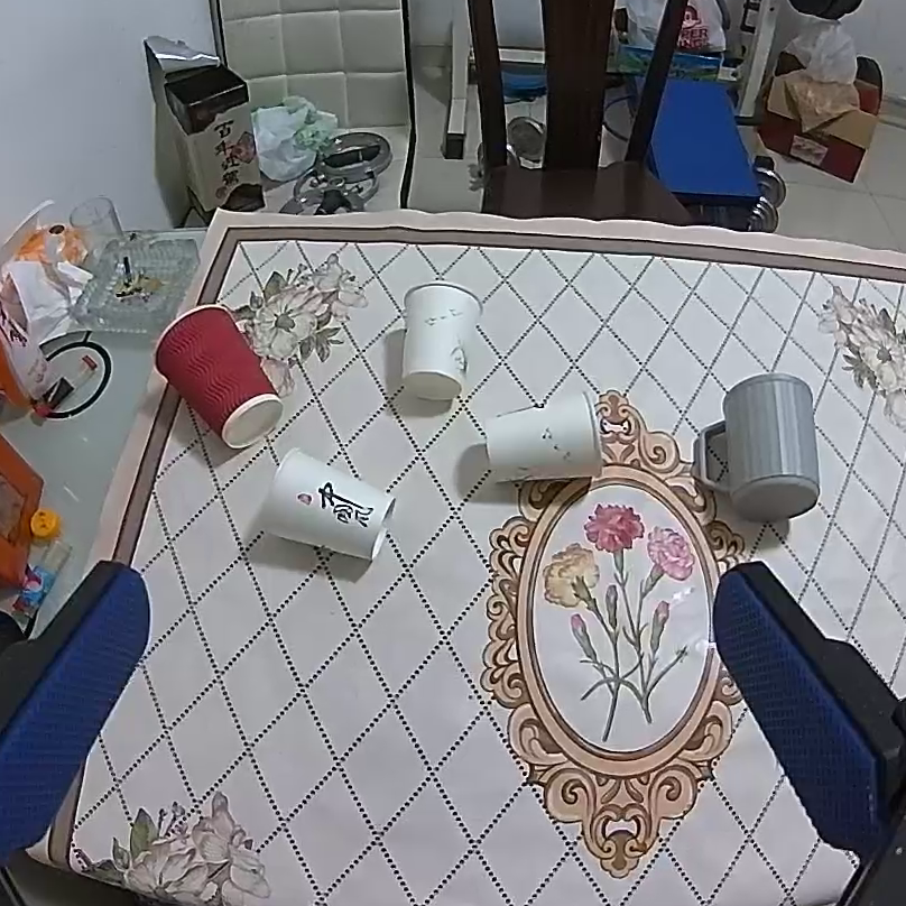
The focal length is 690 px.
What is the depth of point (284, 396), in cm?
63.3
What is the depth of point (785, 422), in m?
0.50
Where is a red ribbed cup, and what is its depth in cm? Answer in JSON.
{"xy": [215, 373], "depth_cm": 56.9}
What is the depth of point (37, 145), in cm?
78.2
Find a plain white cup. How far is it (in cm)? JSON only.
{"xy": [543, 437], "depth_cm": 52.8}
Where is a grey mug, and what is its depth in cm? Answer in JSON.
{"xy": [765, 463], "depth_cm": 49.0}
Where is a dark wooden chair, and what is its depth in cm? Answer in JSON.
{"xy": [574, 76], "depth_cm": 120.4}
